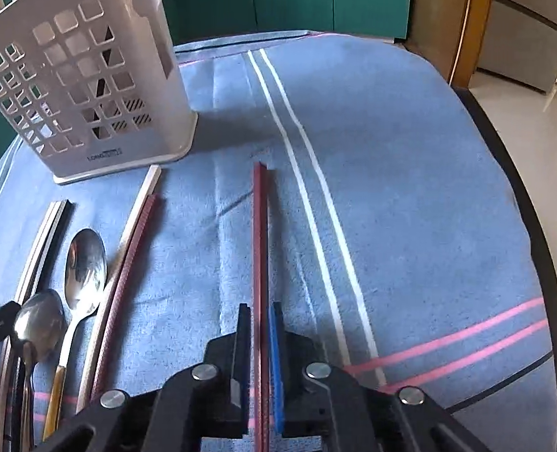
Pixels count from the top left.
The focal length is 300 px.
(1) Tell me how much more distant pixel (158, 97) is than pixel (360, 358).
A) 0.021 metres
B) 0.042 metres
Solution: B
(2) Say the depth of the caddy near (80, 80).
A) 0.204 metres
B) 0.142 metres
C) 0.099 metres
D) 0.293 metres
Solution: B
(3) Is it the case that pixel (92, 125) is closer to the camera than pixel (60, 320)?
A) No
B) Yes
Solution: A
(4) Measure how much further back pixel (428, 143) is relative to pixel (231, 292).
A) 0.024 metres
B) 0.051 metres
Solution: B
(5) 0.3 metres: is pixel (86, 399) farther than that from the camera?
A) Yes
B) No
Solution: B
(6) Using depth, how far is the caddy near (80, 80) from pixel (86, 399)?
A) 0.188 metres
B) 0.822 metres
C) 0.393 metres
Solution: A
